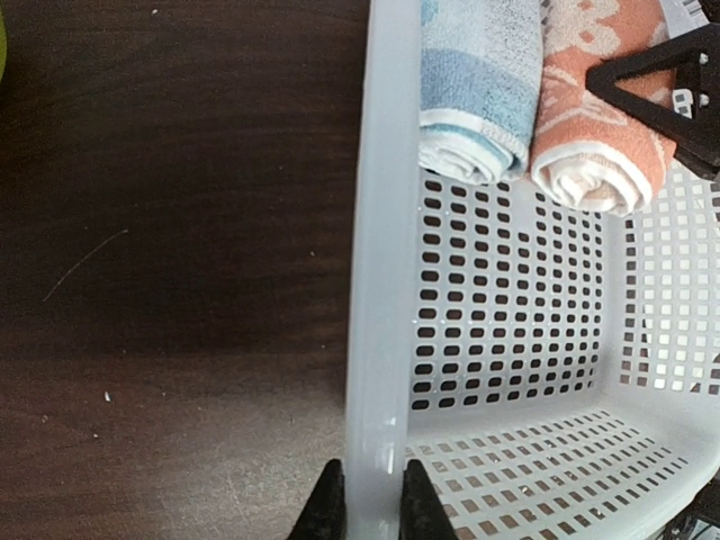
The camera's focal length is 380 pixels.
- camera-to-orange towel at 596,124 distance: 14 centimetres
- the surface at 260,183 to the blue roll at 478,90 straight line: 10 centimetres
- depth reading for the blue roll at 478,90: 13 centimetres
